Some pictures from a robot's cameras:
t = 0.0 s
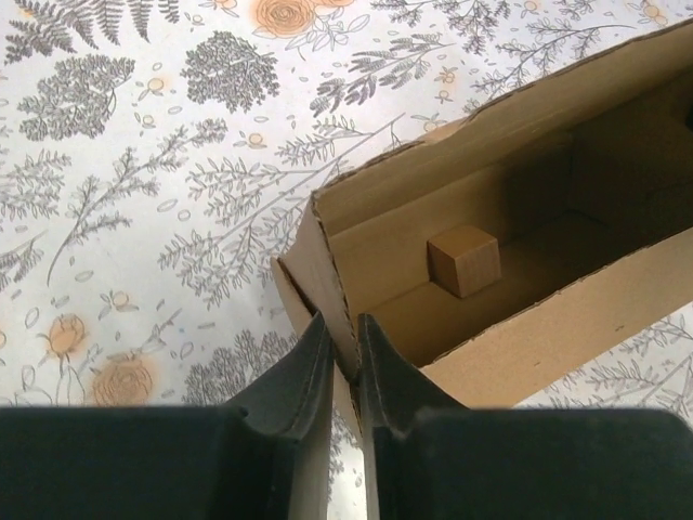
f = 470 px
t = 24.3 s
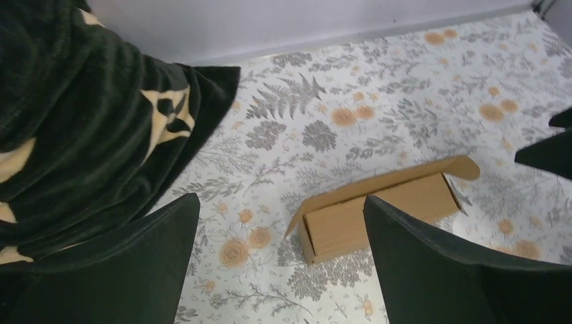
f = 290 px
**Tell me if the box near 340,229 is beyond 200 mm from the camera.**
yes

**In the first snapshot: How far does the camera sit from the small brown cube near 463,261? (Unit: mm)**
226 mm

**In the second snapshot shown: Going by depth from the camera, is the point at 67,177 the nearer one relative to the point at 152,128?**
yes

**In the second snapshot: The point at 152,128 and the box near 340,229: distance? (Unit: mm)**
298 mm

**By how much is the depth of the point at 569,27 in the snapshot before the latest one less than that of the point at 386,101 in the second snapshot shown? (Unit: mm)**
197 mm

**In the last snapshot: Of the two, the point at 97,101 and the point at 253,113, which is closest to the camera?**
the point at 97,101

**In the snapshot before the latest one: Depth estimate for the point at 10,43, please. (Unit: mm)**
289 mm

